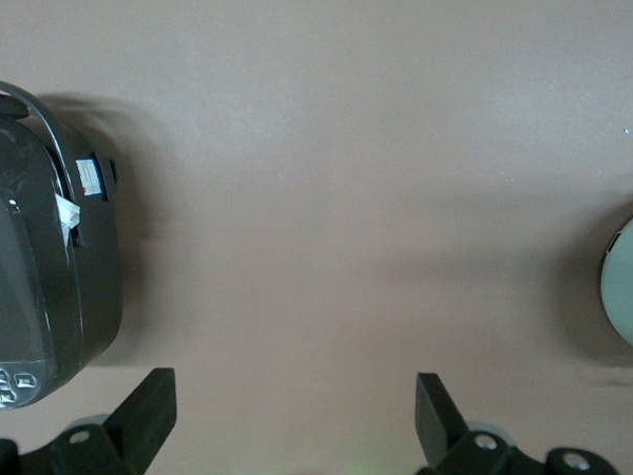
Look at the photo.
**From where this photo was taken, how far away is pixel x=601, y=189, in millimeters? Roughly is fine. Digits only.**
562

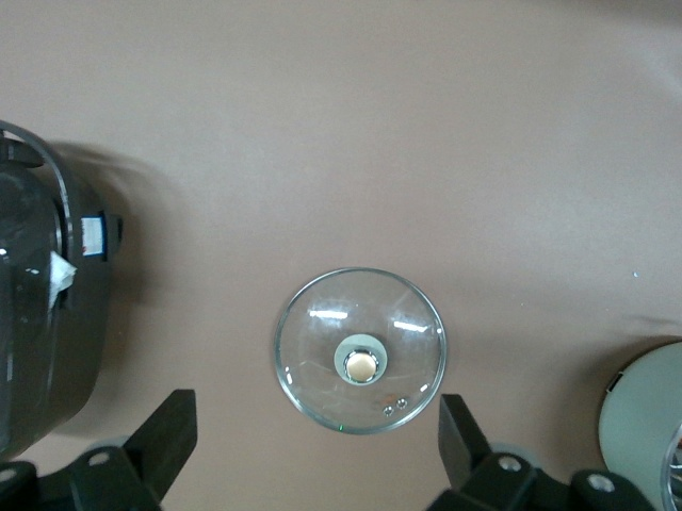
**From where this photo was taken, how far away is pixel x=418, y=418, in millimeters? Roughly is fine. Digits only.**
591

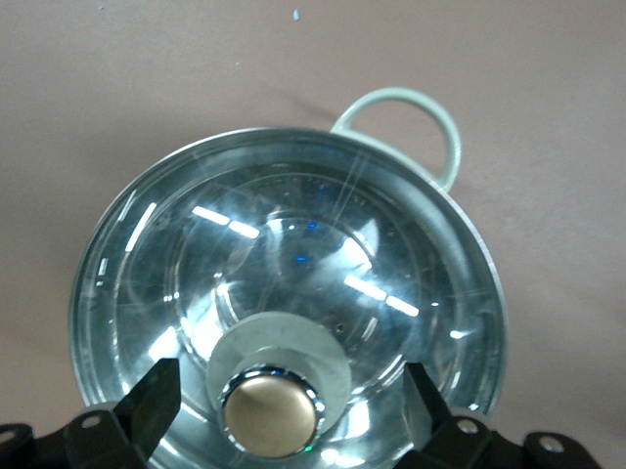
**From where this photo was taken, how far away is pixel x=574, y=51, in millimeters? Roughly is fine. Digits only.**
297

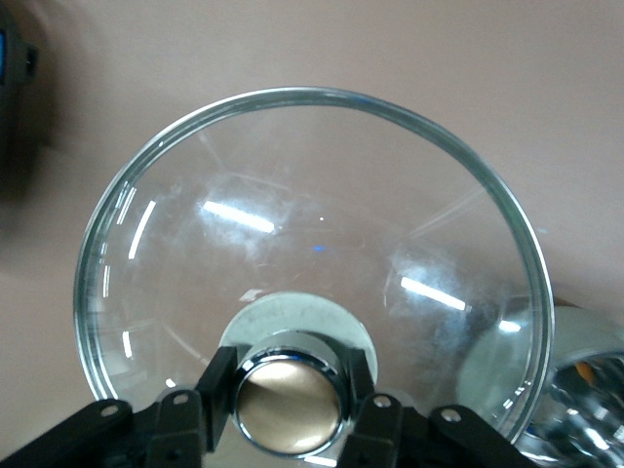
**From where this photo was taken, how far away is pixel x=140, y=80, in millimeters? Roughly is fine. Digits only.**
499

